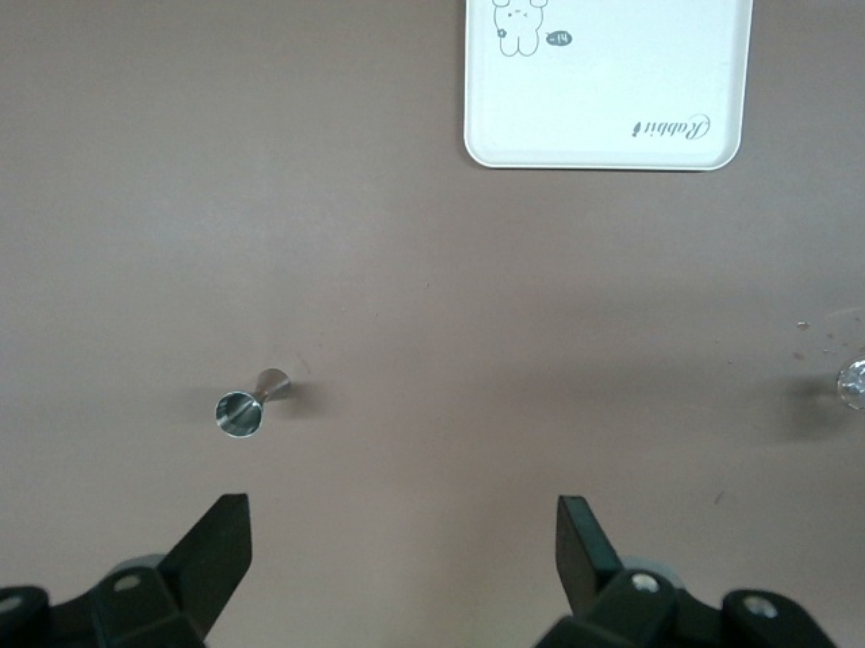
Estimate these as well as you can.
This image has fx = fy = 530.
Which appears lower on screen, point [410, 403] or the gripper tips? The gripper tips
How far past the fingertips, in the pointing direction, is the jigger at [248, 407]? About 0.356 m
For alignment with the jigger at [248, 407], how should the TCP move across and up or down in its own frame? Left by 0.179 m, down by 0.047 m
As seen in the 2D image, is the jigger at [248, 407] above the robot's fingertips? Yes
